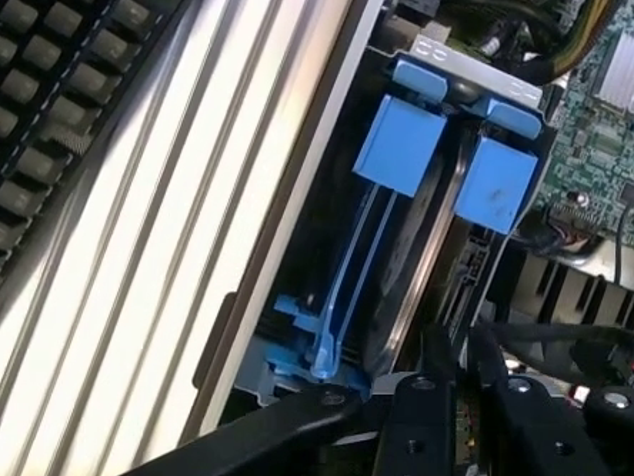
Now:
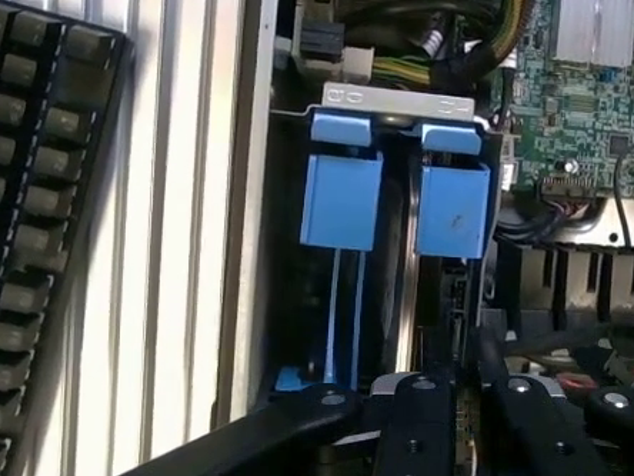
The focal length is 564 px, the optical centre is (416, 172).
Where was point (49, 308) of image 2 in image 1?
[59, 184]
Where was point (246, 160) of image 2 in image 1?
[334, 77]
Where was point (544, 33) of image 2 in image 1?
[593, 70]
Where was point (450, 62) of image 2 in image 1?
[510, 63]
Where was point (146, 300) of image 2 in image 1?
[149, 207]
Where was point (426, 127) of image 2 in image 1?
[493, 102]
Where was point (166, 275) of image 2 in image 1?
[175, 188]
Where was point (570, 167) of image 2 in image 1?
[581, 200]
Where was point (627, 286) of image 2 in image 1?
[612, 316]
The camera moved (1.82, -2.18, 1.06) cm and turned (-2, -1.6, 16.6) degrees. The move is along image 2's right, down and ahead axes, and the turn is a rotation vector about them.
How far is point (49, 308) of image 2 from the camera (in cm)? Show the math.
Match in image 1: (59, 184)
Lens distortion: small
Without the rotation = (59, 184) rotated by (2, 1.6, -16.6) degrees = (97, 262)
Disparity in x = 97 - 49 = 48 px
Pixels from centre = 97 - 416 = -319 px
Depth = (focal length · move right - pixels from centre · move ahead) / disparity = (564 · 1.82 - (-319) · 1.06) / 48 = (1026.48 - (-338.14)) / 48 = 1364.62 / 48 = 28.4 cm
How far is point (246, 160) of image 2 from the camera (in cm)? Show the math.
Match in image 1: (334, 77)
Lens distortion: small
Without the rotation = (334, 77) rotated by (2, 1.6, -16.6) degrees = (323, 83)
Disparity in x = 323 - 246 = 77 px
Pixels from centre = 323 - 416 = -93 px
Depth = (focal length · move right - pixels from centre · move ahead) / disparity = (564 · 1.82 - (-93) · 1.06) / 77 = (1026.48 - (-98.58)) / 77 = 1125.06 / 77 = 14.6 cm
